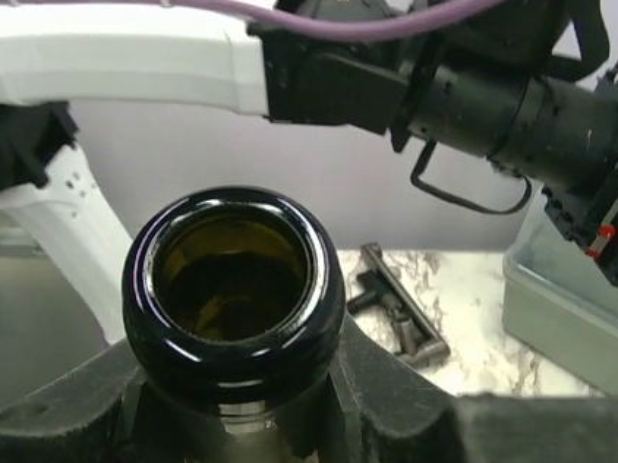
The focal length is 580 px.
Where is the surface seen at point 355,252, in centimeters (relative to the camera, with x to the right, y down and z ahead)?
(6.3, 2.9, 80.1)

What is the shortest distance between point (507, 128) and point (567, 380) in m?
0.44

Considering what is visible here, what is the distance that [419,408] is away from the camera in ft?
0.24

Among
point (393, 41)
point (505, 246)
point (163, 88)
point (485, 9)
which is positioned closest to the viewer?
point (485, 9)

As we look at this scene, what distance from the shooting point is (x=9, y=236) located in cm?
82.5

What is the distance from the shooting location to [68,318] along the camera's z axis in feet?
2.38

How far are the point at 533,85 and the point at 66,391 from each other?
0.28 meters

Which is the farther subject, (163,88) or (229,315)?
(163,88)

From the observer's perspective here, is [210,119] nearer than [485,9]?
No

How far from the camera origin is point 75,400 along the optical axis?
0.08 meters

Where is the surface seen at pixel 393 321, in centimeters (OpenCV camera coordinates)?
(10.0, 10.7, 69.3)

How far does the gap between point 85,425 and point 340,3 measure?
282 mm

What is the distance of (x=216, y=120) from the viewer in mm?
725

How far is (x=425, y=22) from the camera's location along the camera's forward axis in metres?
0.27

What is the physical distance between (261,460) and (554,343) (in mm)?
606

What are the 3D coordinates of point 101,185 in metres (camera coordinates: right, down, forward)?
(-0.294, -0.065, 0.801)

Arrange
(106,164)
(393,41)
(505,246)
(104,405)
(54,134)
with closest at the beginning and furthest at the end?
(104,405) → (393,41) → (54,134) → (106,164) → (505,246)

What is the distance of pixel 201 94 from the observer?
324mm

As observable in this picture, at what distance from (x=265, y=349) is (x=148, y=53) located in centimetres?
27.1

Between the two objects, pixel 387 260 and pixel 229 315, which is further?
pixel 387 260

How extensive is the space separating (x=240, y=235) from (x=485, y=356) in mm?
625

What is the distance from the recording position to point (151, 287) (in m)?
0.09

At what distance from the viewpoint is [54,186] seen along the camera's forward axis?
410 mm
